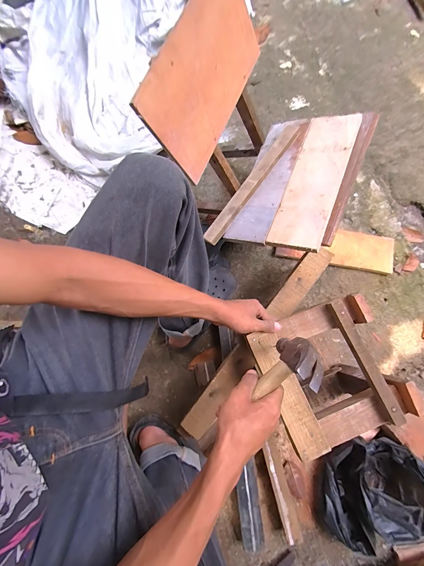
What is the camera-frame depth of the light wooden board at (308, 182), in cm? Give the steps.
Opposite edges: (334, 116), (292, 247)
Actual size parallel to the image plane ≈ 30.7 cm
Size in pixels = √((334 − 292)² + (247 − 116)²) = 138 px
Focal length ≈ 250 px
Depth = focal length × actual size ÷ size in pixels = 250 × 30.7 ÷ 138 = 55.6 cm
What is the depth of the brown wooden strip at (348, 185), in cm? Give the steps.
Opposite edges: (372, 112), (328, 246)
Actual size parallel to the image plane ≈ 30.6 cm
Size in pixels = √((372 − 328)² + (246 − 112)²) = 141 px
Depth = focal length × actual size ÷ size in pixels = 250 × 30.6 ÷ 141 = 54.3 cm
